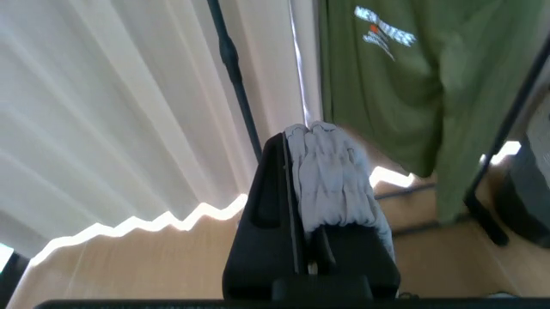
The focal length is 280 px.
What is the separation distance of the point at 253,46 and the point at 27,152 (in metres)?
0.82

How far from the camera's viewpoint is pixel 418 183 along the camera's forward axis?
117.4 centimetres

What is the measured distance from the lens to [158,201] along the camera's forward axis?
1178 millimetres

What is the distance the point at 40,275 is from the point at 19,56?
1126 mm

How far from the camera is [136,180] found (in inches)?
41.81

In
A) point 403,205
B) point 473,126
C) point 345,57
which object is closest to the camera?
point 473,126

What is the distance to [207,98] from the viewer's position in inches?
31.25

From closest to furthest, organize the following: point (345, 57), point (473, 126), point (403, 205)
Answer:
1. point (473, 126)
2. point (345, 57)
3. point (403, 205)

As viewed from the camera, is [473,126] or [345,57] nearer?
[473,126]

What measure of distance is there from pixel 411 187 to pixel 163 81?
1.02 m

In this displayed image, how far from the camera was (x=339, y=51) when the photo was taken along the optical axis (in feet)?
2.37

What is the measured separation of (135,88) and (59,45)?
0.18 m

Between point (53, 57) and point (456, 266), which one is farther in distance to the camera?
point (456, 266)

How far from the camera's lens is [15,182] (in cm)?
101.0

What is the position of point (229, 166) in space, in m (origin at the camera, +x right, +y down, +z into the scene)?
(-0.162, 0.043, 1.044)

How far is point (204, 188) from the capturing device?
1.14 metres

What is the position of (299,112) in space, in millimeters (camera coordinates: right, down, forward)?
(83, -131, 870)

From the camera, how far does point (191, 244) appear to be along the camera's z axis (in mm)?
1242

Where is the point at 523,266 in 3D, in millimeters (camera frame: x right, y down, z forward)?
(821, 365, 912)

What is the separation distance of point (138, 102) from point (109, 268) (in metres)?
0.87

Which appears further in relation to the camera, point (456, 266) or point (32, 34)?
point (456, 266)

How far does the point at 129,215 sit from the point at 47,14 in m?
0.87

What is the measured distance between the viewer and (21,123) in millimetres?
819
